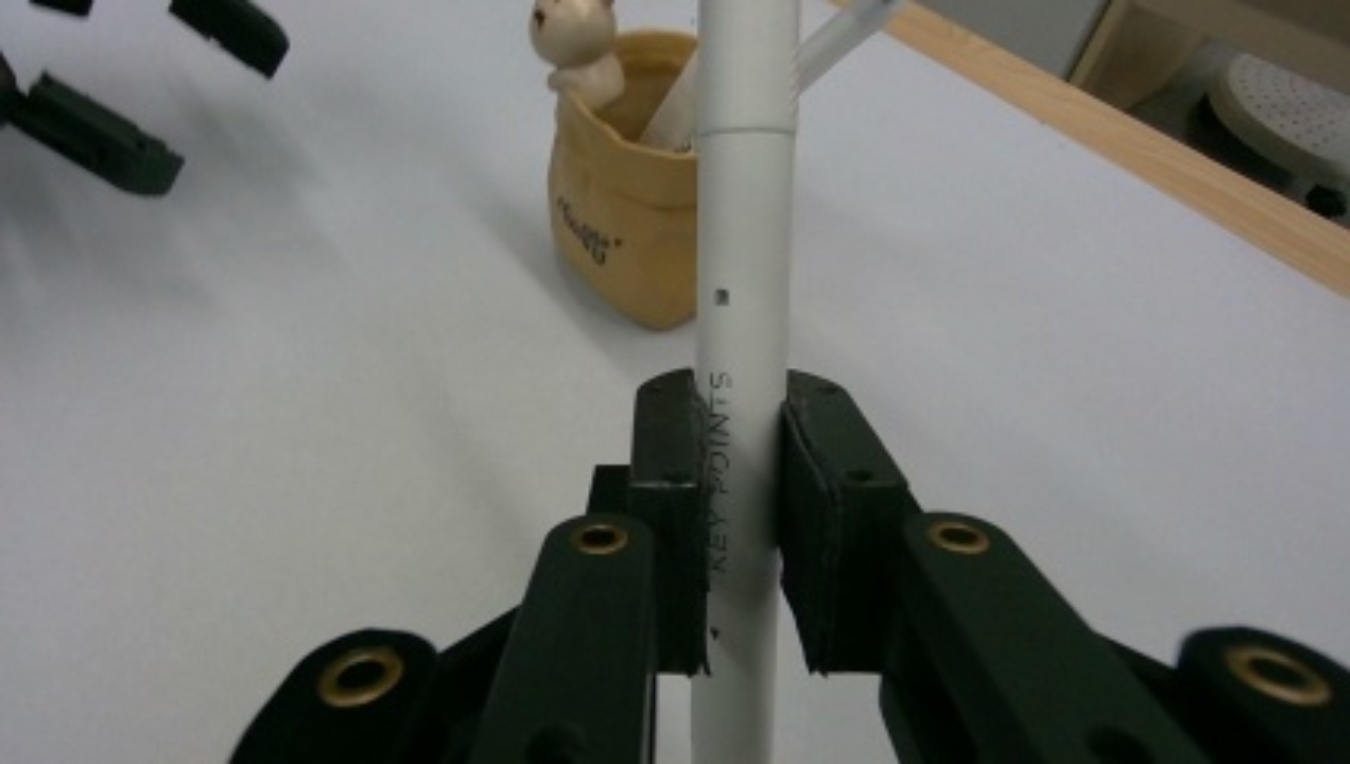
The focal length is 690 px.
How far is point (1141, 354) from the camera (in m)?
0.27
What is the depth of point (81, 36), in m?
0.36
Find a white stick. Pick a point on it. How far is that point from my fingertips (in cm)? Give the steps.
Where the fingertips would meet: pixel (728, 421), depth: about 11.2 cm
White stick: pixel (756, 93), depth: about 8.1 cm
Forward = object depth - fingertip depth = 8.1 - 11.2 = -3.1 cm
Right of the fingertips: about 0.1 cm
Down from the fingertips: about -4.0 cm
Straight-line distance = sqrt(forward^2 + right^2 + down^2) = sqrt((-3.1)^2 + 0.1^2 + (-4.0)^2) = 5.1 cm
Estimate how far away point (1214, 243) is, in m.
0.32
